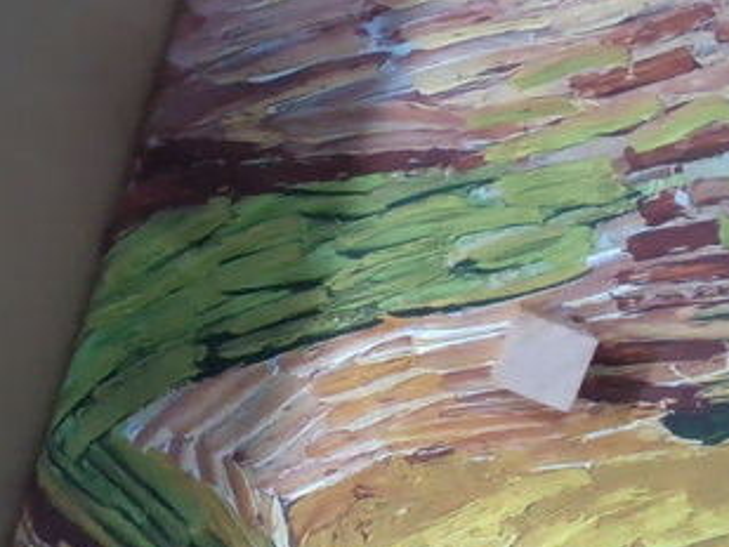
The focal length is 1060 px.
Query: Please report the distance between the lens and the spot at [671, 78].
Result: 41.1 cm
Query: Distance between the spot at [62, 55] and the little cube at [546, 359] please
Don't guess: give "None" if it isn't shown.
Result: 20.8 cm
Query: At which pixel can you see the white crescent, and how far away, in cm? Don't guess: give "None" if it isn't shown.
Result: None
Query: How far does the spot at [593, 522] lie from the point of view of this shot?
Result: 42.3 cm
